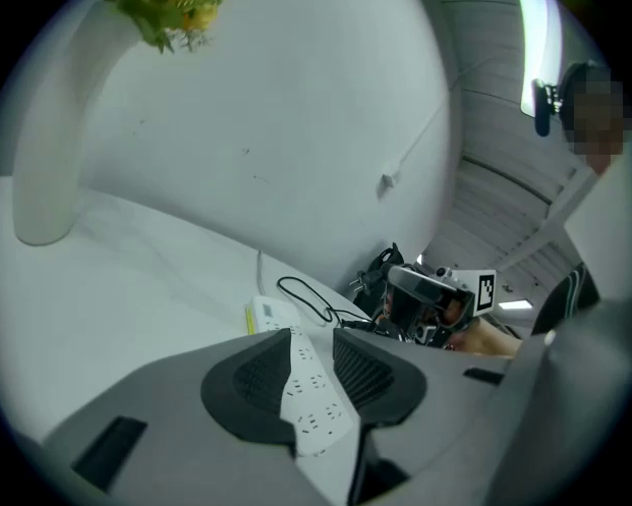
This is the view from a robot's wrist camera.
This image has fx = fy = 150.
1. I need to know: is the spot at pixel (x=192, y=318) over 10 inches from the camera?
No
2. I need to know: is the spot at pixel (x=215, y=279) over 20 inches from the camera?
No
3. I need to know: is the spot at pixel (x=317, y=278) over 51 inches from the camera?
No
